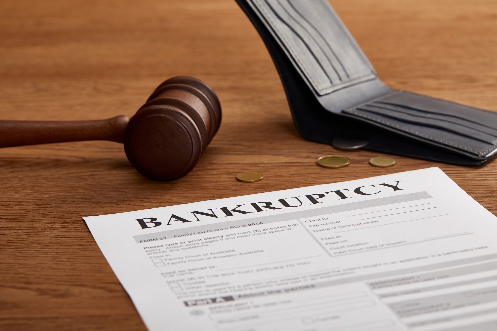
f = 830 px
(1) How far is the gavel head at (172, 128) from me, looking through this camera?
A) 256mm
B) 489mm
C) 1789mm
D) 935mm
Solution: B
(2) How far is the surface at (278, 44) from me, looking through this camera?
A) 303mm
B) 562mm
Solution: B
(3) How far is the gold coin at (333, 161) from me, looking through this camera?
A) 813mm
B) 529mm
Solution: B
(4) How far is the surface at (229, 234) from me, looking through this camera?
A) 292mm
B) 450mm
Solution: B
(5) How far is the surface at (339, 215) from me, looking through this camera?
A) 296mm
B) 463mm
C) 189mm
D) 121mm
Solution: B
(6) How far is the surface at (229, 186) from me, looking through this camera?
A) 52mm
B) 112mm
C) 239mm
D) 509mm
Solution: D
